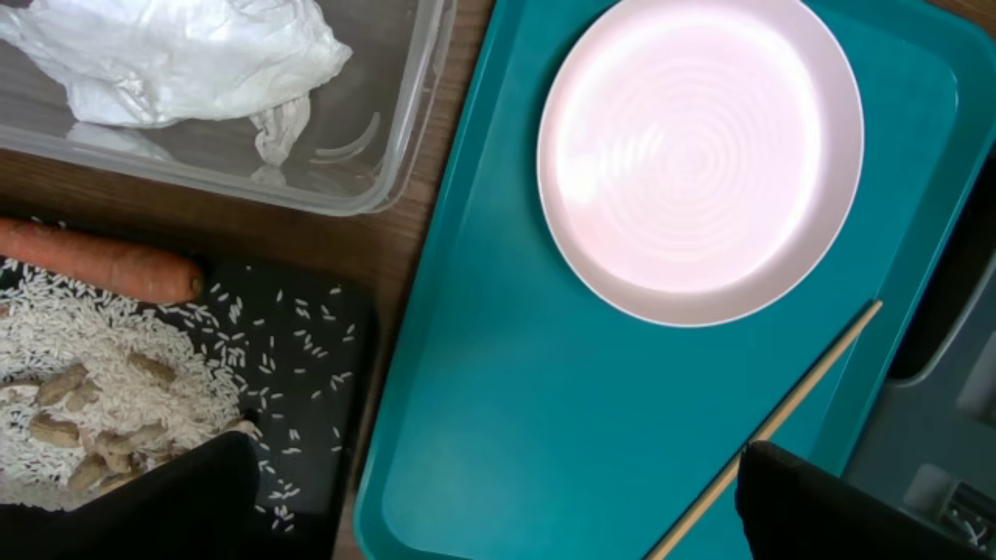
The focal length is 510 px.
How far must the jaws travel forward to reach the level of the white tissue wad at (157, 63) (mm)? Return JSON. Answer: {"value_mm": 166}
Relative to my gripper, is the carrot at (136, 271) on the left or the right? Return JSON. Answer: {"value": "left"}
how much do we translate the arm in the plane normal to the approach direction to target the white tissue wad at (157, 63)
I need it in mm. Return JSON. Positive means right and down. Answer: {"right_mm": -148, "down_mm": -62}
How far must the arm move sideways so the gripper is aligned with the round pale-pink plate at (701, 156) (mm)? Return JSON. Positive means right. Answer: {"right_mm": 116}
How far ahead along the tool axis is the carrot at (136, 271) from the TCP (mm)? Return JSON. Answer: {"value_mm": 150}
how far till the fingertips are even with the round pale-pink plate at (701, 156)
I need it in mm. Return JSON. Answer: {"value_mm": 221}
